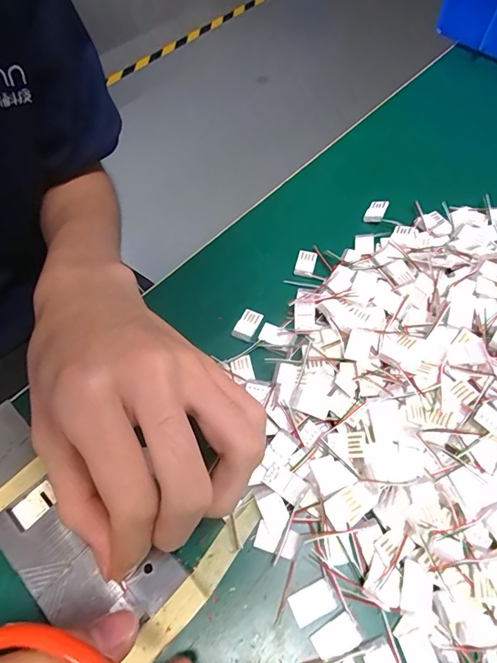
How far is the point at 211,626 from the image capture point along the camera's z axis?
0.171m

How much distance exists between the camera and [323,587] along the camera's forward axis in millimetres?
176

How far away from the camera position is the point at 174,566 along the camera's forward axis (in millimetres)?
174

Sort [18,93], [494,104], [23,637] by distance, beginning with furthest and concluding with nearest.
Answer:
[494,104]
[18,93]
[23,637]

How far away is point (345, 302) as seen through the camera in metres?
0.233

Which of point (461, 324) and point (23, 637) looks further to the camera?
point (461, 324)

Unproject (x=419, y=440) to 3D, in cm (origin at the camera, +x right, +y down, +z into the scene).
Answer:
(7.6, 4.8, 18.4)

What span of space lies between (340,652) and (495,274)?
19.6 centimetres

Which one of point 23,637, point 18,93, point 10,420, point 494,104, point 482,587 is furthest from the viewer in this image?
point 494,104

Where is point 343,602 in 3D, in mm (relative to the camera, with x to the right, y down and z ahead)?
(39, 112, 173)

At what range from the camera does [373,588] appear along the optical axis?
168 millimetres

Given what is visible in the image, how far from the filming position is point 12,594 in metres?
0.180

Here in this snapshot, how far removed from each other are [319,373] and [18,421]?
0.157 metres

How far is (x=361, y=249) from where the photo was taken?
0.262 metres

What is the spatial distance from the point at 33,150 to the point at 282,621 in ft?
1.086

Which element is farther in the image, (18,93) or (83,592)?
(18,93)

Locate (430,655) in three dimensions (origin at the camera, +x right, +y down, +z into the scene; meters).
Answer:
(0.072, 0.127, 0.164)

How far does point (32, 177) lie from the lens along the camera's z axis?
313 millimetres

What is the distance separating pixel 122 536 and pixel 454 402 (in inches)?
5.97

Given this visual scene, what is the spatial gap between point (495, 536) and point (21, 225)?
369 millimetres

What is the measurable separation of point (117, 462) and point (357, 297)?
5.98 inches

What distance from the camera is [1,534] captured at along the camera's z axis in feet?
0.592

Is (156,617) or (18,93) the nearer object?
(156,617)
